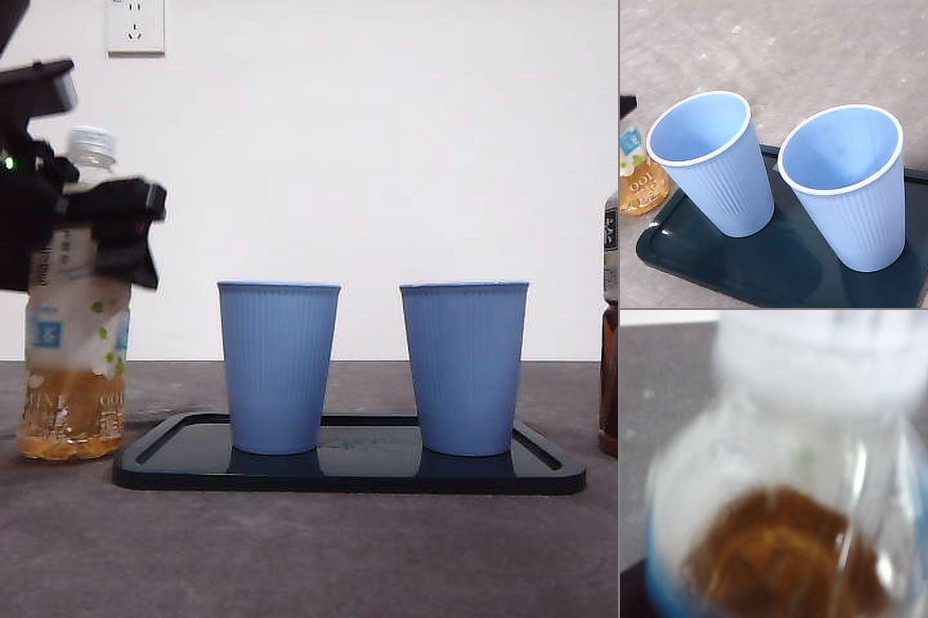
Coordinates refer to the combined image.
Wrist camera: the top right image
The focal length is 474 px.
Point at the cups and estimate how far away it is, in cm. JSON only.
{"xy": [708, 161], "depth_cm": 33.9}
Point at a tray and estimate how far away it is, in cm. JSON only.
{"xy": [818, 297], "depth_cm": 35.8}
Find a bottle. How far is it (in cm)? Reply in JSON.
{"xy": [630, 182], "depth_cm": 44.4}
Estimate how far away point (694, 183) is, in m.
0.357
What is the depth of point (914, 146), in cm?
43.7
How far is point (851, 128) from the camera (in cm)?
33.7
